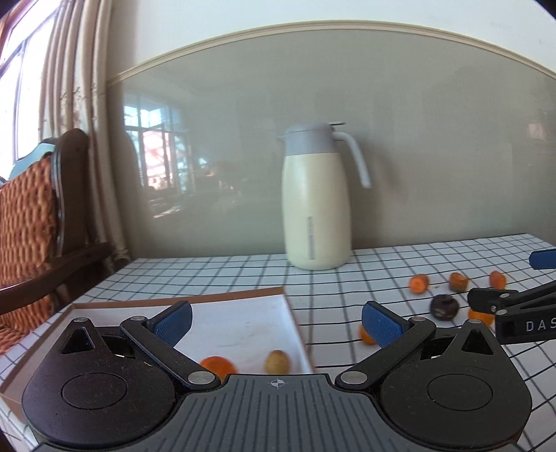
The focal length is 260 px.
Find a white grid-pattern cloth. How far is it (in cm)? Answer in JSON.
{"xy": [327, 300], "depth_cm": 37.9}
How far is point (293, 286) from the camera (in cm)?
43.6
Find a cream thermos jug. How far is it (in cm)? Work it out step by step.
Position in the image: (315, 200)
Edges: (323, 123), (329, 268)
Apparent span = sqrt((329 - 323)^2 + (268 - 123)^2) = 145 px
Physical span: about 26.8 cm
Distance from the camera = focal length * physical span / apparent span = 260 * 26.8 / 145 = 48.1 cm
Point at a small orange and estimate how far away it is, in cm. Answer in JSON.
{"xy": [217, 364], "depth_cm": 21.4}
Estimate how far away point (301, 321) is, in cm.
33.8
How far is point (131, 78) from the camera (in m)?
0.560
